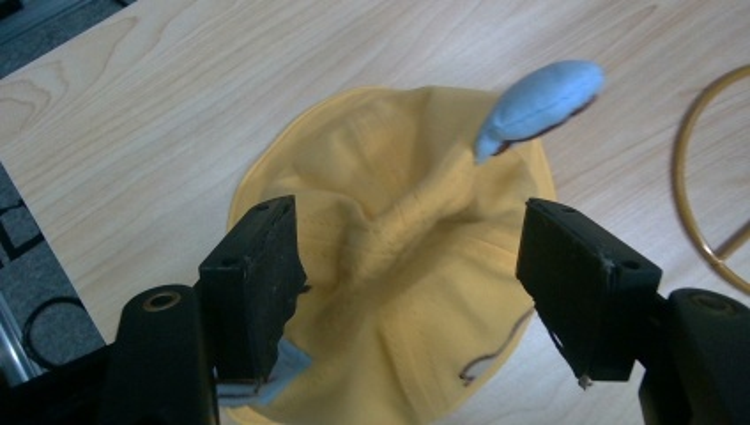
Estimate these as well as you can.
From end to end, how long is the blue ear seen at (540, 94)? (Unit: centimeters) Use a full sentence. The actual length of the blue ear seen at (540, 94) is close to 3.4 cm.
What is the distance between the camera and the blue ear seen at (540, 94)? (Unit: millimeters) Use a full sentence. From where the picture was taken, the blue ear seen at (540, 94) is about 97 mm away.
